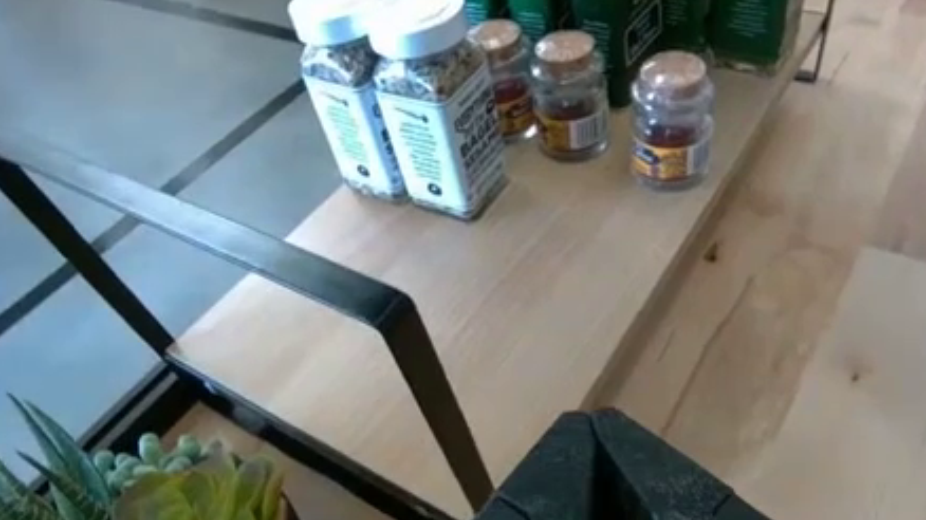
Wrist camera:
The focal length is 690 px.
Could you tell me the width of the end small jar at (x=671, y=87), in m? 0.04 m
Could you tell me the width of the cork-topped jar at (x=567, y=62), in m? 0.04 m
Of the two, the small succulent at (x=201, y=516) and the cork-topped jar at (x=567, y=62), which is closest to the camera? the small succulent
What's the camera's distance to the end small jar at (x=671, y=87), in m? 0.32 m
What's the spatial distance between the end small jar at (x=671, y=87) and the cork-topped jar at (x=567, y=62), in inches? 2 in
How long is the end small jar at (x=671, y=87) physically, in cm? 7 cm
